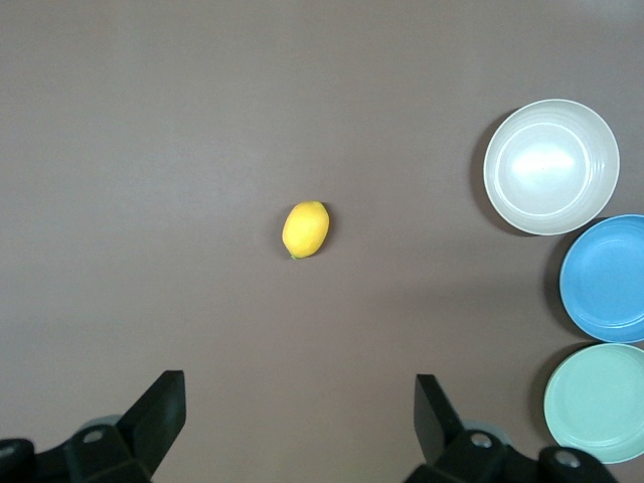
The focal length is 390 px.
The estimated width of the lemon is 6.5 cm.
